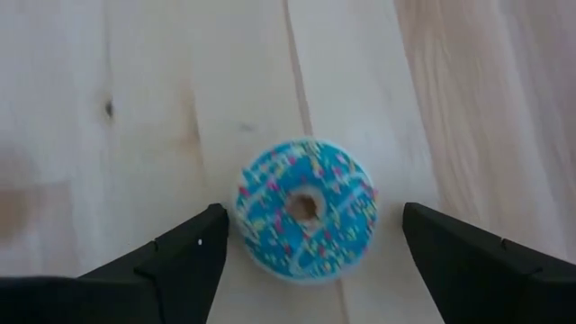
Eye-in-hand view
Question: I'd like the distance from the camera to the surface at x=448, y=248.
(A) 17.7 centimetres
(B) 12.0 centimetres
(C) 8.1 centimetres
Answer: C

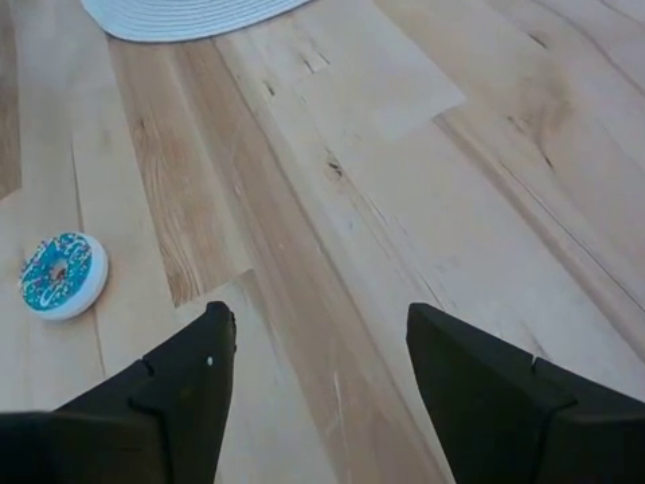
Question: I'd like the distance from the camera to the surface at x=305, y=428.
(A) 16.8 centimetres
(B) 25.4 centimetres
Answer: A

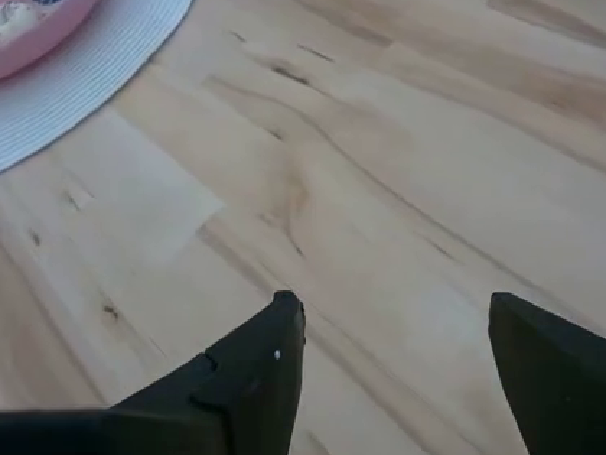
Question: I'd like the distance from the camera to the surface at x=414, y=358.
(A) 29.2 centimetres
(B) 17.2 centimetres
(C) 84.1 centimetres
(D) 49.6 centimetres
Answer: B

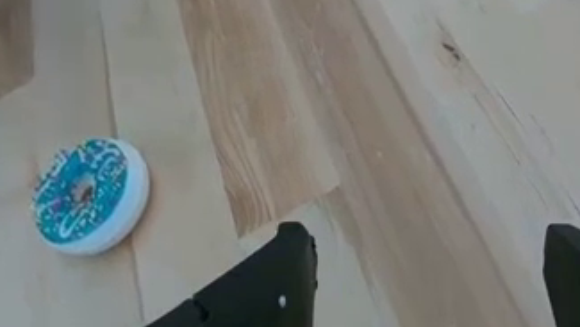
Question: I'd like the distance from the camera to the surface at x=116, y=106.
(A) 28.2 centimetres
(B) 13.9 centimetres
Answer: A

